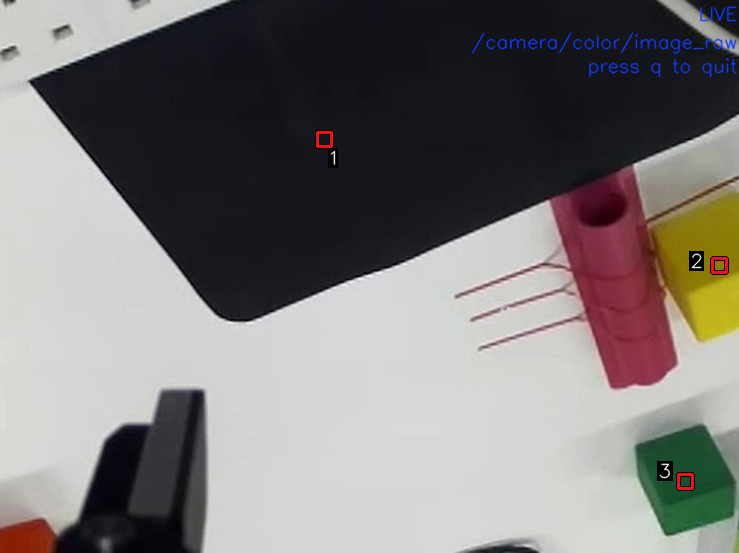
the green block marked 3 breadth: 2.3 inches.
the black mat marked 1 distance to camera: 18.7 inches.
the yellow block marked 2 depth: 20.7 inches.
